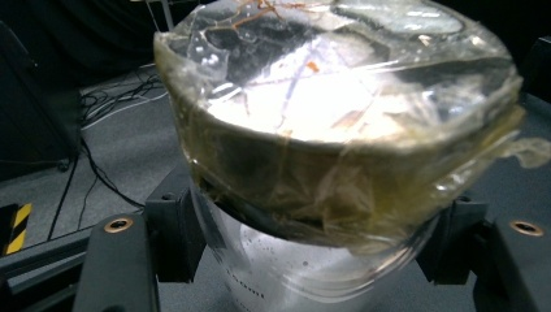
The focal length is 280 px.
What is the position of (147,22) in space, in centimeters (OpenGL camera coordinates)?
(-73.7, 76.8, -161.1)

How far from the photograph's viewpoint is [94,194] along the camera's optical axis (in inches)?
48.34

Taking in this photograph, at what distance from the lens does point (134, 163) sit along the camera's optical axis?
1358 mm

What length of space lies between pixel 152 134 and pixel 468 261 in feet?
5.243

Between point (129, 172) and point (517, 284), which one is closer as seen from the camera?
point (517, 284)

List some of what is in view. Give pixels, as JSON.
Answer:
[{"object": "clear jar", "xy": [312, 260]}]

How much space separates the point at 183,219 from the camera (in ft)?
0.246

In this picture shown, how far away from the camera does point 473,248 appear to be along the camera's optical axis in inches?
2.87

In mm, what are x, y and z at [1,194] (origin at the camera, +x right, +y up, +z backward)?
(-1202, -167, -1231)

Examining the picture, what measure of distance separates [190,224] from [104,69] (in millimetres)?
1984

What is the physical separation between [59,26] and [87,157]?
0.712 metres

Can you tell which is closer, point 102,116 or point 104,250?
point 104,250

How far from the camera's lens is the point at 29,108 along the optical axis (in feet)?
3.604

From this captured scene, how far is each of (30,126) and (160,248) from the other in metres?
1.451

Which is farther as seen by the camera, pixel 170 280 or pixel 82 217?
pixel 82 217

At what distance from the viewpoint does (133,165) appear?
134.4 centimetres

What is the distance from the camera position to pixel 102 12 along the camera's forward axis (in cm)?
149.6

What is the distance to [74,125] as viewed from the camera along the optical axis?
1.395 metres
